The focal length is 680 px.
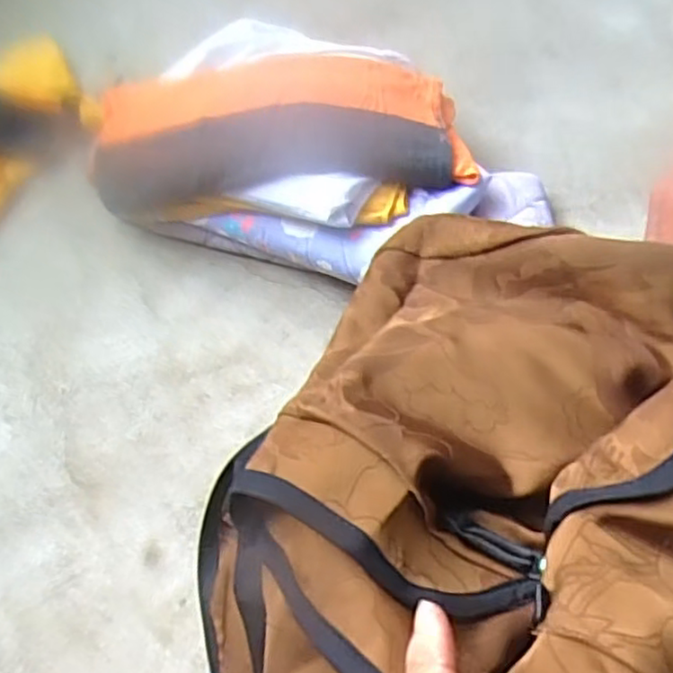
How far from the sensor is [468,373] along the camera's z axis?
291mm

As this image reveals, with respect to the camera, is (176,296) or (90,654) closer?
(90,654)

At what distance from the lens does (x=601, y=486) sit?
241 mm

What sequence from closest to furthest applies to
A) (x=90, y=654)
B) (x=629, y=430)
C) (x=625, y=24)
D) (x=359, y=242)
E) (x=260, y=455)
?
1. (x=629, y=430)
2. (x=260, y=455)
3. (x=90, y=654)
4. (x=359, y=242)
5. (x=625, y=24)

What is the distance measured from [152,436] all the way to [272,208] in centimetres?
29.2

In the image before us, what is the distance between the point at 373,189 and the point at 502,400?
546 millimetres

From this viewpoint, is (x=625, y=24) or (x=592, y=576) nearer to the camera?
(x=592, y=576)

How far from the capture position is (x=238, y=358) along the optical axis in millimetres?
811

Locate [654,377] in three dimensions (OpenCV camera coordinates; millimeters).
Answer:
(130, 17, 273)

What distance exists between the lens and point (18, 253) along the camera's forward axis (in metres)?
0.89

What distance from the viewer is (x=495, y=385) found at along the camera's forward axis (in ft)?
0.94

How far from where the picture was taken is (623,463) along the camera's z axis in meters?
0.24

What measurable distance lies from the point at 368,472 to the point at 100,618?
531 mm

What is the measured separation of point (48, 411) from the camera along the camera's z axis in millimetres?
790

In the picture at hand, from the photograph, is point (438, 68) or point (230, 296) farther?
point (438, 68)

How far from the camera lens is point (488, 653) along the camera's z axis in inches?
9.95

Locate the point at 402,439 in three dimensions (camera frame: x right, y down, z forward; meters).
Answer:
(0.027, 0.042, 0.275)

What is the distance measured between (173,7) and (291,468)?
118.9 centimetres

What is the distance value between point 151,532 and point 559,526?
22.30 inches

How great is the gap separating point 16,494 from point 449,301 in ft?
2.01

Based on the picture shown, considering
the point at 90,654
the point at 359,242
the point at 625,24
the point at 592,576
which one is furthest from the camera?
the point at 625,24

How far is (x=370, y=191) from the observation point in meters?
0.79

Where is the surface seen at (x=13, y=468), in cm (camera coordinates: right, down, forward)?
(-35.4, 14.4, 75.8)
